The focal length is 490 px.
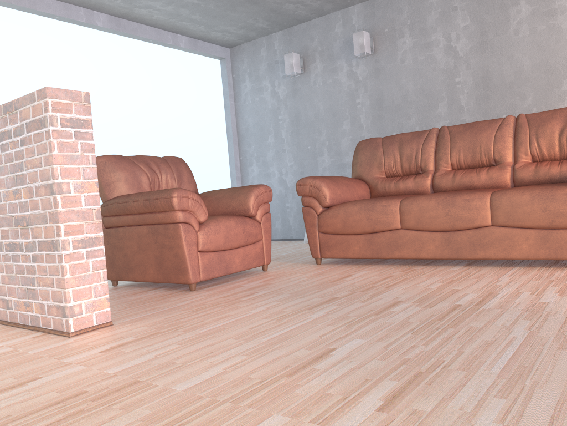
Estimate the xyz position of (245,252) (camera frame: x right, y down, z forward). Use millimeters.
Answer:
(-256, 263, 3312)

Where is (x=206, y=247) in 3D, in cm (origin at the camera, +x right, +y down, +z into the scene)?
(-47, 21, 300)

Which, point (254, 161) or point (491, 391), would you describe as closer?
point (491, 391)

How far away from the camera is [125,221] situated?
3132 millimetres

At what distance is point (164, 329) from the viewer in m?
2.08

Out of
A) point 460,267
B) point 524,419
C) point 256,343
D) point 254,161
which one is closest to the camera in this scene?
point 524,419

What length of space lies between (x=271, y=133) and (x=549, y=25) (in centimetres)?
306

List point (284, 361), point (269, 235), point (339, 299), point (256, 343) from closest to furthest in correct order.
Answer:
point (284, 361) < point (256, 343) < point (339, 299) < point (269, 235)

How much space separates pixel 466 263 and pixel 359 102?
2.60 m

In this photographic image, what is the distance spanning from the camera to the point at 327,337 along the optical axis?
5.75 feet

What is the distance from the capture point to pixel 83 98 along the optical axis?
7.16 ft

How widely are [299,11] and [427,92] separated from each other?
1625 millimetres

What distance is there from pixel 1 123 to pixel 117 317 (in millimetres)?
1067

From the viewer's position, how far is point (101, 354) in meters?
1.79

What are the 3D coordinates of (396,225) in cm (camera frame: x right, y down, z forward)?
(73, 8, 320)

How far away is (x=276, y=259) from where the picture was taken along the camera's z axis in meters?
4.14

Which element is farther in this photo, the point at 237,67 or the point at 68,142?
the point at 237,67

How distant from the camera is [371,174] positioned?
4032 mm

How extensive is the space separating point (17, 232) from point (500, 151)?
3.03 m

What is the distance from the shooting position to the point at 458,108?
461 cm

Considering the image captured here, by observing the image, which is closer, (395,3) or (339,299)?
(339,299)

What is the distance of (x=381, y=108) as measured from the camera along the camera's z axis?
16.6ft

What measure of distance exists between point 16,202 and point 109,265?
1.14 m
